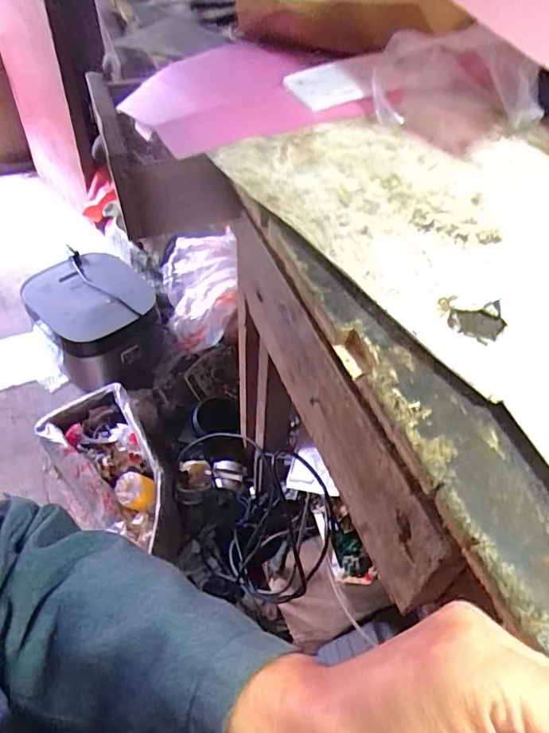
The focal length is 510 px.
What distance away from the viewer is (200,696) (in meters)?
0.214

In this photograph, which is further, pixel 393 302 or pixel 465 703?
pixel 393 302

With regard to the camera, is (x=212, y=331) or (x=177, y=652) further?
(x=212, y=331)

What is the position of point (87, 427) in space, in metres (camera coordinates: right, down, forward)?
(-0.376, 0.122, 1.024)

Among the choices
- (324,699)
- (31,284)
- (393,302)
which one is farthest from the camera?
(31,284)

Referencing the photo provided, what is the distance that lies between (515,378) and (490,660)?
0.589ft

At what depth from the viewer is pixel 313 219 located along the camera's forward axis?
0.415m

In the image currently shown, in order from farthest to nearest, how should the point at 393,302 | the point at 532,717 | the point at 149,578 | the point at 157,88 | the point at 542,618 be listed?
the point at 157,88 → the point at 393,302 → the point at 149,578 → the point at 542,618 → the point at 532,717

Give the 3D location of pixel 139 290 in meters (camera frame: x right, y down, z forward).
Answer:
(-0.305, -0.172, 1.157)

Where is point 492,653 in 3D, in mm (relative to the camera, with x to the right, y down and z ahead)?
(73, 95, 170)

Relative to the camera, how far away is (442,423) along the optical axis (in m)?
0.288

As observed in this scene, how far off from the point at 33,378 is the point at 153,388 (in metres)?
0.309

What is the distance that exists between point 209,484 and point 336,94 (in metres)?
0.744

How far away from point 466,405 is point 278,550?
25.34 inches

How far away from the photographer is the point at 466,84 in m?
0.546

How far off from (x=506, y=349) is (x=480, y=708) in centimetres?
21.8

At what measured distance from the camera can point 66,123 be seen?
1.357m

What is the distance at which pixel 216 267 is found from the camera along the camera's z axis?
3.904 ft

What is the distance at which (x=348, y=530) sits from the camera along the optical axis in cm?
78.3

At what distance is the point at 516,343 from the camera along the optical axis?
0.329 m

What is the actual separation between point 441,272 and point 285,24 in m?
0.379

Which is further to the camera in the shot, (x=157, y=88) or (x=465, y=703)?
(x=157, y=88)

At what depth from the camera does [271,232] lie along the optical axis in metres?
0.412
